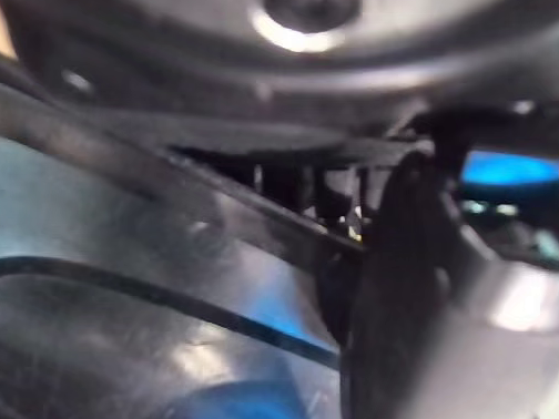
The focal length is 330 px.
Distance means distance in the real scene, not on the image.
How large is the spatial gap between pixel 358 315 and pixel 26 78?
4.62 inches

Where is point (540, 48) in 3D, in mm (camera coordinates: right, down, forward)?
(35, -21, 42)

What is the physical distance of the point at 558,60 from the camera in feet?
0.143

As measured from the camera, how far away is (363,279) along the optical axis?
0.249 ft

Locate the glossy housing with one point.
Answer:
(103, 306)

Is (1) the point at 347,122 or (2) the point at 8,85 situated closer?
(1) the point at 347,122

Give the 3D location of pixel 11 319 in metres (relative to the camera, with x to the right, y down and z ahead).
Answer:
(-0.093, 0.039, 0.121)

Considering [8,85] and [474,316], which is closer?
[474,316]

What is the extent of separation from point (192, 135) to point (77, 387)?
0.354 ft

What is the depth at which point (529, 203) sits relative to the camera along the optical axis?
0.049 m

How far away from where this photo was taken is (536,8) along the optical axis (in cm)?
4.0

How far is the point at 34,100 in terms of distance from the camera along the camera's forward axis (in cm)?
11.0

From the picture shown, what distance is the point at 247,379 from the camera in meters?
0.112

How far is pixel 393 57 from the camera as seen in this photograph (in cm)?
4.6

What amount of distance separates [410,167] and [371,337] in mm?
37

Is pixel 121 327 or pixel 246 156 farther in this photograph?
pixel 121 327

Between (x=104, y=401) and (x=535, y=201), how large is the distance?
141 mm

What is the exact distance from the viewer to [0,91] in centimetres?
11.3
